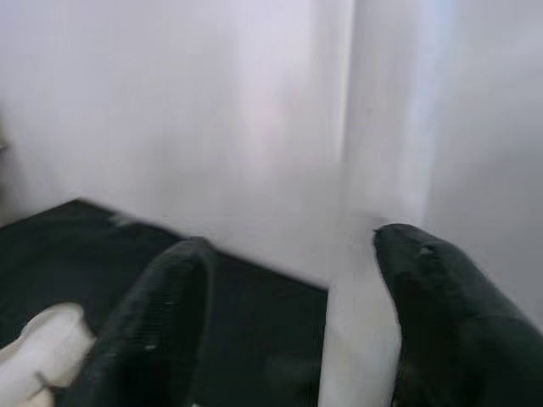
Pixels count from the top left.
What's the depth of pixel [239, 167] in this frame (mm)? Tell me briefly.
511 millimeters.
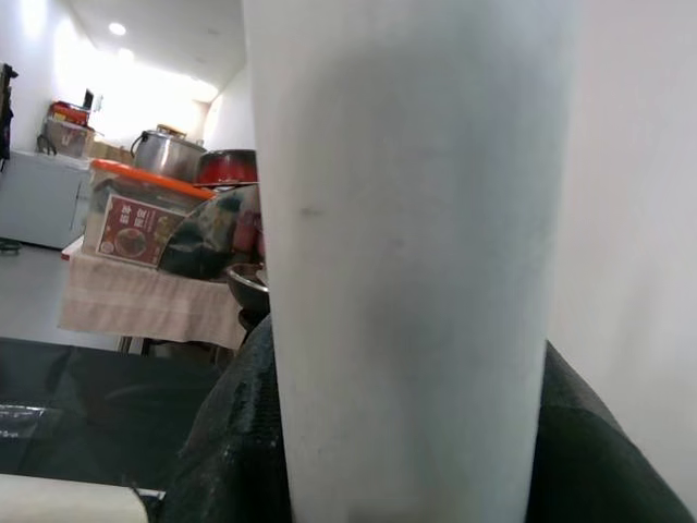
What's the depth of pixel [83, 294] in this frame (mm)? Tell me briefly.
1195 millimeters.
